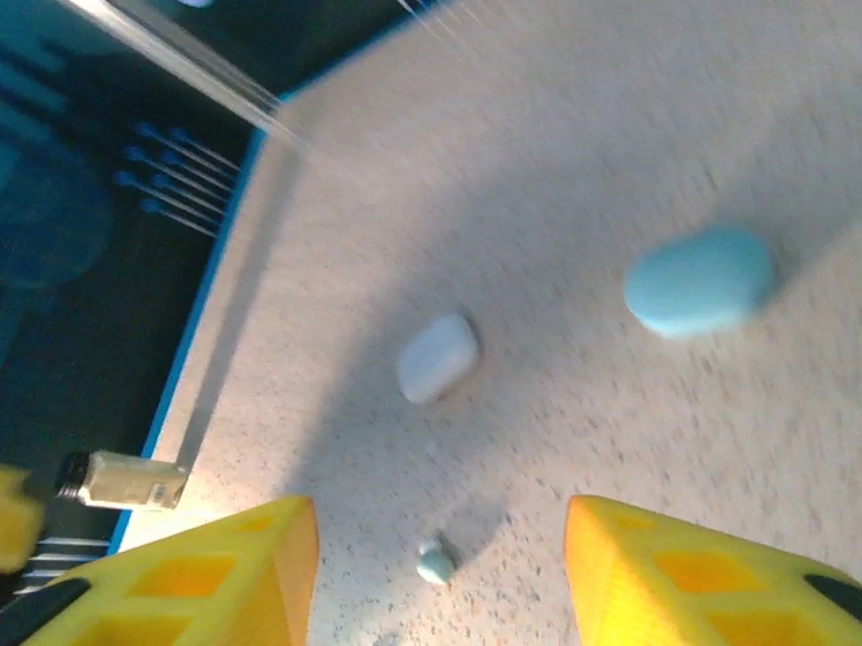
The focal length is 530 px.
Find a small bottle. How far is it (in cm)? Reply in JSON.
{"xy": [100, 478], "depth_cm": 49.0}
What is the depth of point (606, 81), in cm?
33.2
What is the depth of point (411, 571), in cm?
30.7
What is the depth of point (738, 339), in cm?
22.8
